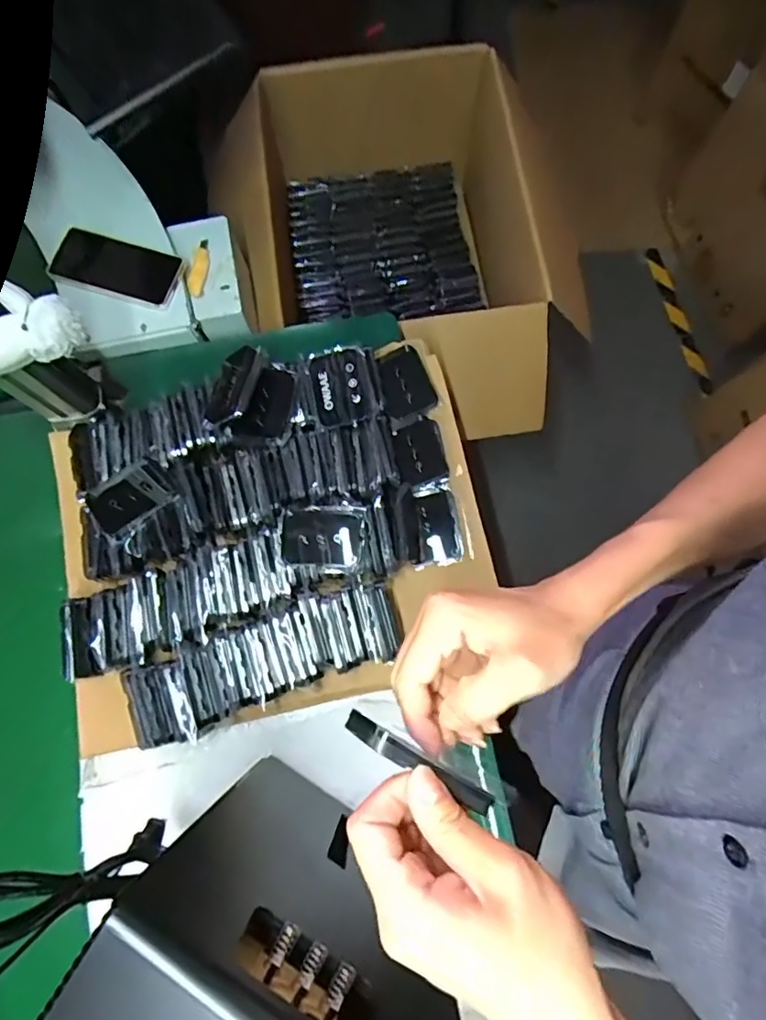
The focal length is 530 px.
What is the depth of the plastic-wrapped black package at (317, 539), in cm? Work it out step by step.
Endpoints: (280, 539), (364, 539)
Actual size ~ 9.1 cm
Size in the image = 364 - 280 = 84 px
Distance from the camera = focal length * actual size / size in the image = 530 * 9.1 / 84 = 57.4 cm
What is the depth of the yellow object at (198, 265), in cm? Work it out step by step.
Endpoints: (204, 239), (192, 297)
Actual size ~ 8.0 cm
Size in the image = sqrt((204 - 192)**2 + (297 - 239)**2) = 59 px
Distance from the camera = focal length * actual size / size in the image = 530 * 8.0 / 59 = 71.9 cm
